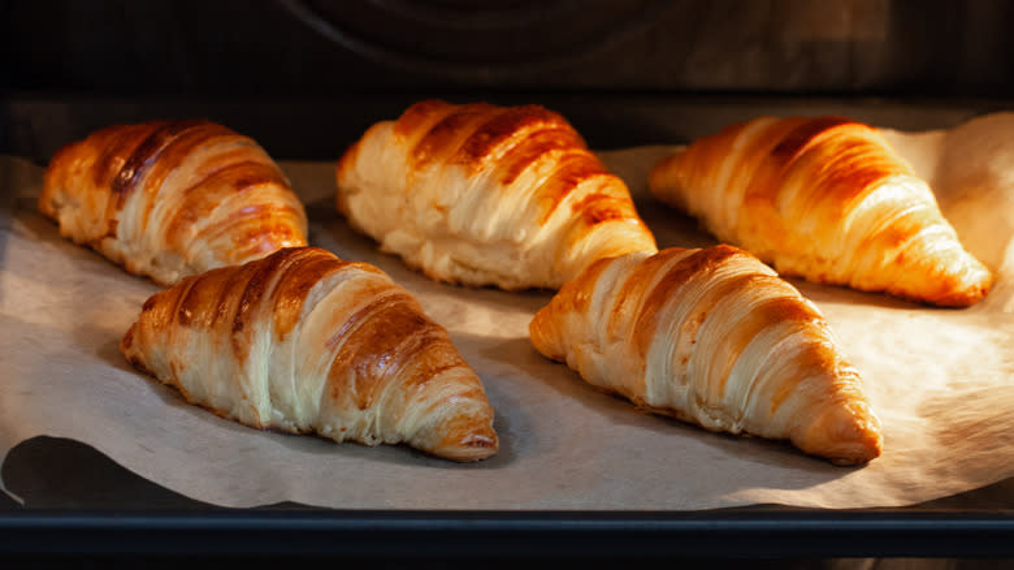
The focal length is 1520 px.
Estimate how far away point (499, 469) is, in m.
0.48
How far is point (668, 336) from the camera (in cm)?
51.4
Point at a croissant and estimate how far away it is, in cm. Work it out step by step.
Position in the image: (315, 354)
Endpoints: (143, 310), (489, 404)
Apparent span = sqrt((489 - 143)^2 + (404 - 310)^2) = 359 px
Physical span: about 12.0 cm
Distance from the camera = focal length * physical span / apparent span = 1520 * 12.0 / 359 = 50.8 cm
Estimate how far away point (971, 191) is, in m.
0.67
